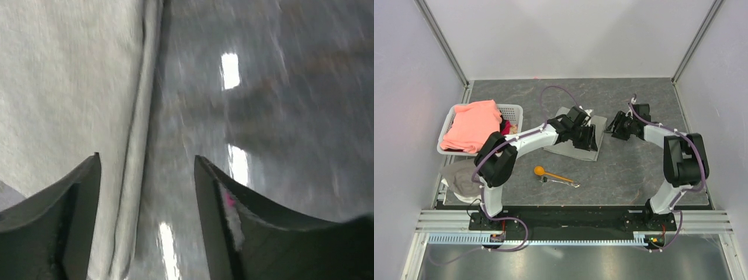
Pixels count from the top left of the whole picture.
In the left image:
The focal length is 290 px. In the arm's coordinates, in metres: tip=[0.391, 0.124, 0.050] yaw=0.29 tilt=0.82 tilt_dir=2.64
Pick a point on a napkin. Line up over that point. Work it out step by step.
Napkin: at (133, 166)
Going straight down, the gripper lands at: (184, 140)
Gap right in the picture ≈ -0.038 m
Gap up in the picture ≈ -0.027 m
Picture right, in the arm's axes = (cos(yaw), sin(yaw)) = (cos(0.29), sin(0.29)) = (0.958, 0.286)
Picture up, in the arm's axes = (-sin(yaw), cos(yaw)) = (-0.286, 0.958)
Move = gap right * picture right + gap up * picture up = -0.038 * (0.958, 0.286) + (-0.027) * (-0.286, 0.958) = (-0.029, -0.037) m
New position = tip + move = (0.391, 0.124) + (-0.029, -0.037) = (0.362, 0.087) m
Length of the move = sqrt((-0.029)^2 + (-0.037)^2) = 0.047 m
Lined up already (within 0.02 m)? 0.047 >= 0.02, so no
